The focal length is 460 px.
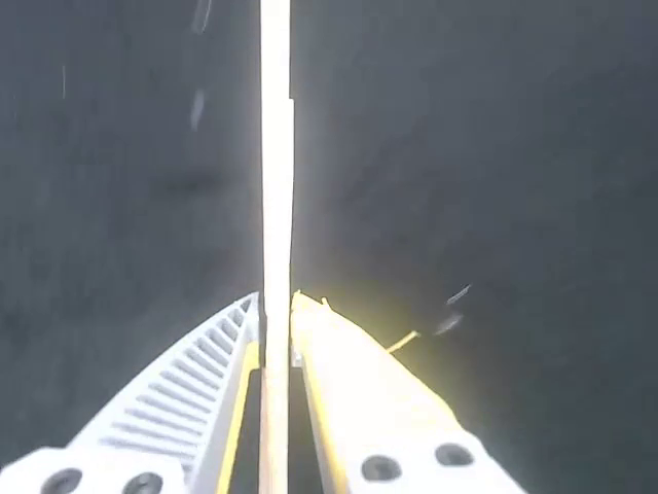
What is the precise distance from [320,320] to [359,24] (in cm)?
18.8

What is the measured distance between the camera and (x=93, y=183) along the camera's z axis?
204 mm

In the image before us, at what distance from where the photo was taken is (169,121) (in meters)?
0.215

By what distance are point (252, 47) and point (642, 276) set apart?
283mm

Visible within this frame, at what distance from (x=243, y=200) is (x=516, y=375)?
0.178m

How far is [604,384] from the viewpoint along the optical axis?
10.85 inches

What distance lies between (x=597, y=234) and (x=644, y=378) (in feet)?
0.307

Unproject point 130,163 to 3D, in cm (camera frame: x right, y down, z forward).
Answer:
(-8.9, -3.7, 20.8)

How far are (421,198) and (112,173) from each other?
15.2cm

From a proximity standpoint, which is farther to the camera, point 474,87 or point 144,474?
point 474,87

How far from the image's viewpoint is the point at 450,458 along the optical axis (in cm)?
7.9

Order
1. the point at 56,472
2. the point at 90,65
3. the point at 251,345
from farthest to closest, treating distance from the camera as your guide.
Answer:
the point at 90,65, the point at 251,345, the point at 56,472

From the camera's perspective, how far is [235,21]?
0.236m

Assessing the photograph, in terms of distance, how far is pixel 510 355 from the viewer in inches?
10.30

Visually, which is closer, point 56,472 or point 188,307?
point 56,472

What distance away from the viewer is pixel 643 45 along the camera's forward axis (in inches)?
13.43

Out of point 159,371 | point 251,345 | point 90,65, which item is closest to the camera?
point 159,371

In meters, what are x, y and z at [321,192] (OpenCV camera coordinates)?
(-0.003, -0.026, 0.232)

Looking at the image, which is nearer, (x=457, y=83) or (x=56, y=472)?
(x=56, y=472)

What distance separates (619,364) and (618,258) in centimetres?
6.7

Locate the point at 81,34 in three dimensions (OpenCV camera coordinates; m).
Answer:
(-0.111, -0.094, 0.209)

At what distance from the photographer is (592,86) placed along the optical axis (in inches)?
12.57

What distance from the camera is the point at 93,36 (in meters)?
0.210
